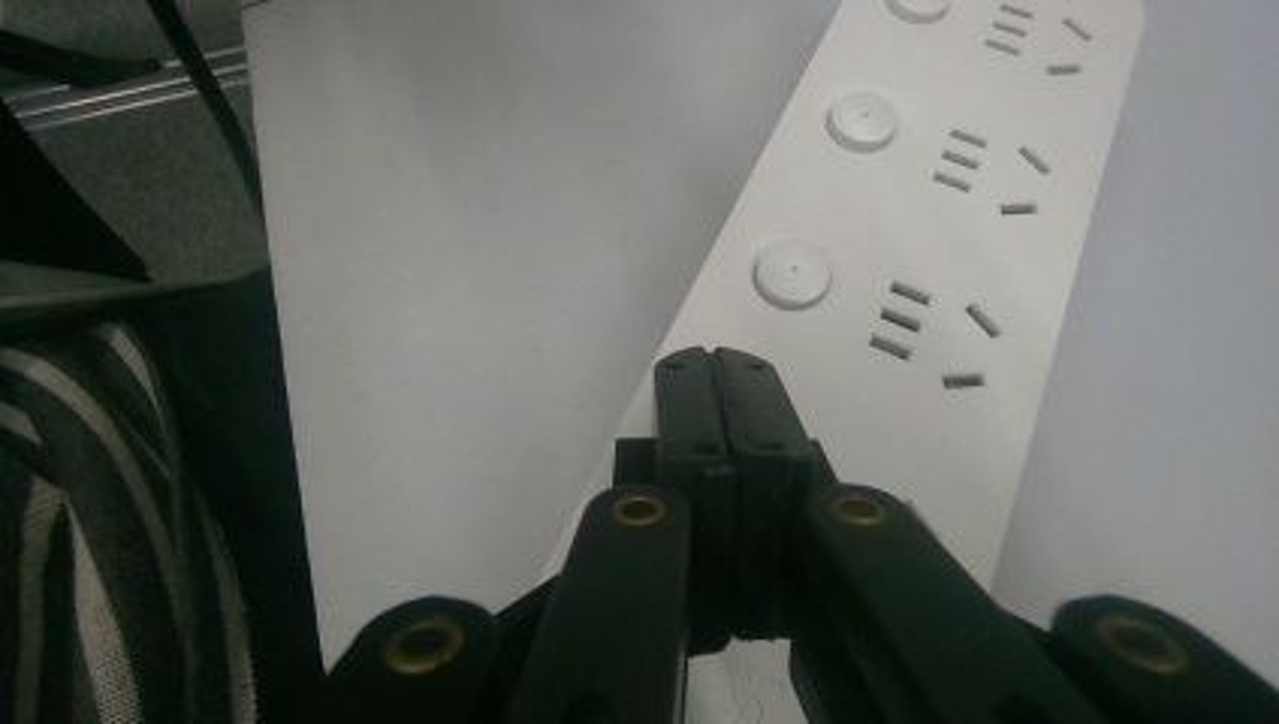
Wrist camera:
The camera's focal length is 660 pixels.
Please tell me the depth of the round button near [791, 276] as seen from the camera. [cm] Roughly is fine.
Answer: Roughly 13 centimetres
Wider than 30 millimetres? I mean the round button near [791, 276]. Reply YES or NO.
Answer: NO
